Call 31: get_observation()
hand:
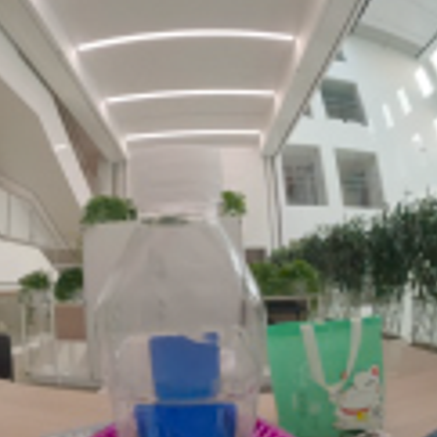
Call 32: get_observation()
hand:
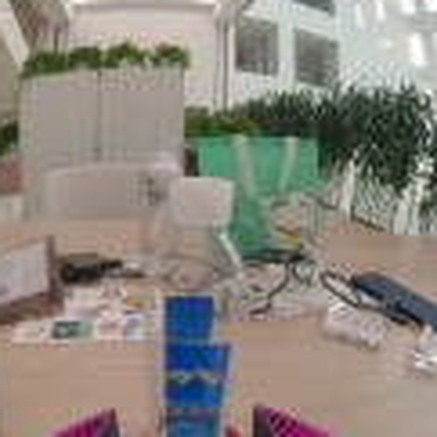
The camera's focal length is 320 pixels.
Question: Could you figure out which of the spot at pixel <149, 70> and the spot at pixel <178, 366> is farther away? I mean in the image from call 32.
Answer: the spot at pixel <149, 70>

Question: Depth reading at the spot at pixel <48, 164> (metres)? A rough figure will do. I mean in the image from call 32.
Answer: 2.6 metres

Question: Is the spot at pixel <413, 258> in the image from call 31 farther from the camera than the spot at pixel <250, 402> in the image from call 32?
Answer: yep

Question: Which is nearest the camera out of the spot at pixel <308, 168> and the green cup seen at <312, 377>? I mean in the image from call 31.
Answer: the green cup seen at <312, 377>

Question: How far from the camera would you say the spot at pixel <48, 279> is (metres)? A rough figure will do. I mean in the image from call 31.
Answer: 3.0 metres

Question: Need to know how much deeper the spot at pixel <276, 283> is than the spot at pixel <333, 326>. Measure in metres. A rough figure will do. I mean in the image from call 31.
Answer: 2.4 metres

